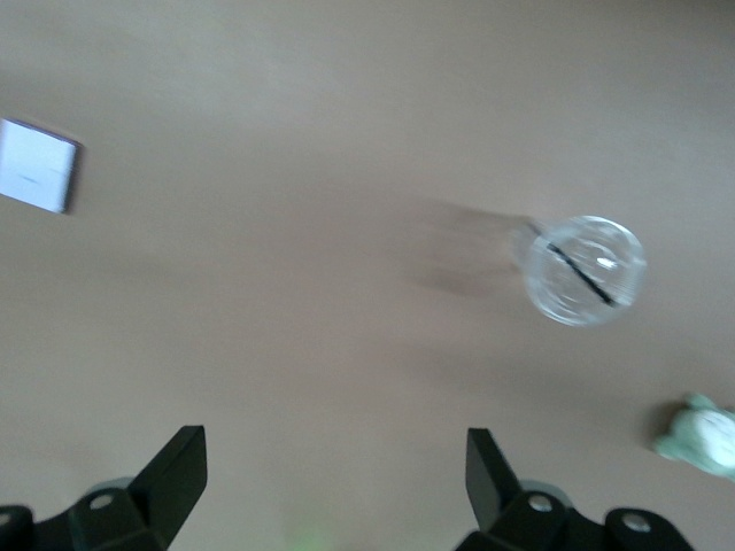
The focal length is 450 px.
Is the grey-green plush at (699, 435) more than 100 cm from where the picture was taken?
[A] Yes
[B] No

[B]

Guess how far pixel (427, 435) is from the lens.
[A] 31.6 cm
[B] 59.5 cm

[B]

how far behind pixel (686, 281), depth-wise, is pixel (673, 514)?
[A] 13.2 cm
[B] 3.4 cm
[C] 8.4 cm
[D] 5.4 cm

[C]

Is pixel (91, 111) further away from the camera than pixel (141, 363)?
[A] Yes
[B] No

[B]

